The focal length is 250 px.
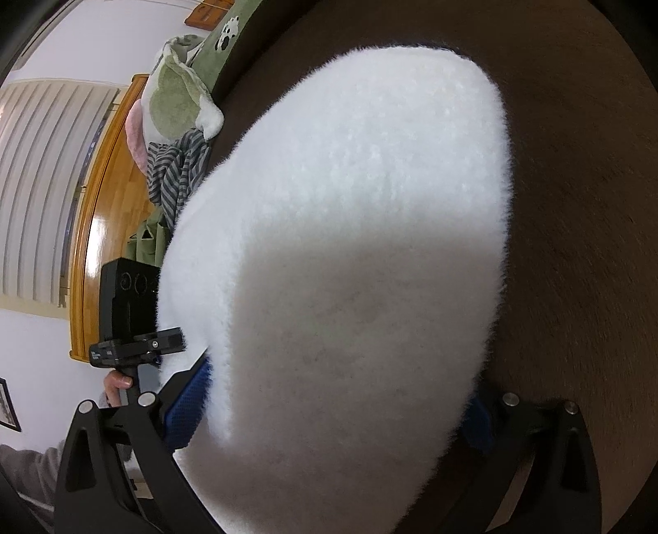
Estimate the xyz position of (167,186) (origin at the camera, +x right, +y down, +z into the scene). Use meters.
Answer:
(-0.370, -0.199, 0.473)

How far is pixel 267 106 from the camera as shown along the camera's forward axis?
0.919 ft

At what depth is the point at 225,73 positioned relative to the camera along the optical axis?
1.302 ft

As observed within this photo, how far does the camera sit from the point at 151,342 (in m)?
0.144

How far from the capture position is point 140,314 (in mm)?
207

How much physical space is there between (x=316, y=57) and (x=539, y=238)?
285 millimetres

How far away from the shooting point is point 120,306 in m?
0.177

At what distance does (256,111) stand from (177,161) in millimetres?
311

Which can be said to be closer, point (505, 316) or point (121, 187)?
point (505, 316)

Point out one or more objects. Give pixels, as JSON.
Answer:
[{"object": "wooden board", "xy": [103, 246]}]

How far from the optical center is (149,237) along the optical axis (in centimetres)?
49.2

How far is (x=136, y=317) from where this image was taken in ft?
0.651

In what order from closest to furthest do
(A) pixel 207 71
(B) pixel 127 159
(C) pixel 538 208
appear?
(C) pixel 538 208
(A) pixel 207 71
(B) pixel 127 159

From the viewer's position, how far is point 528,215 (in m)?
0.074

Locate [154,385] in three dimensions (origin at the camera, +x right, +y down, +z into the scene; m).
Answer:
(-0.172, 0.111, 0.190)

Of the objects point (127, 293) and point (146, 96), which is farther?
point (146, 96)

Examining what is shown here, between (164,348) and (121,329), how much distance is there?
0.271 ft

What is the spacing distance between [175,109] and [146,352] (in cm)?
60.2
